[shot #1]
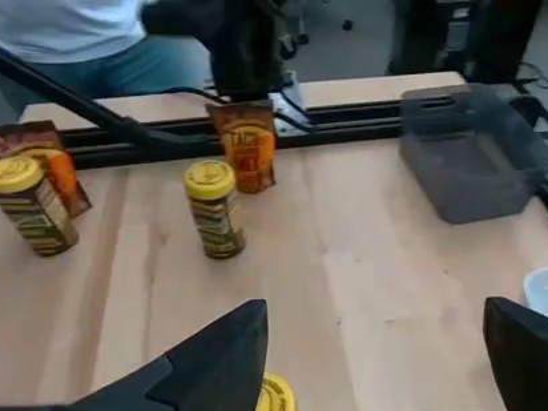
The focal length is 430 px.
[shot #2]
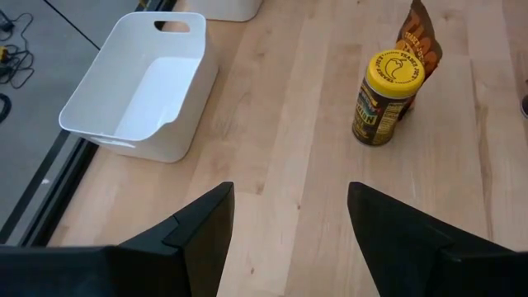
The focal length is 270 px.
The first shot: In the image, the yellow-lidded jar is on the left.
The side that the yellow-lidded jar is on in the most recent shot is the right.
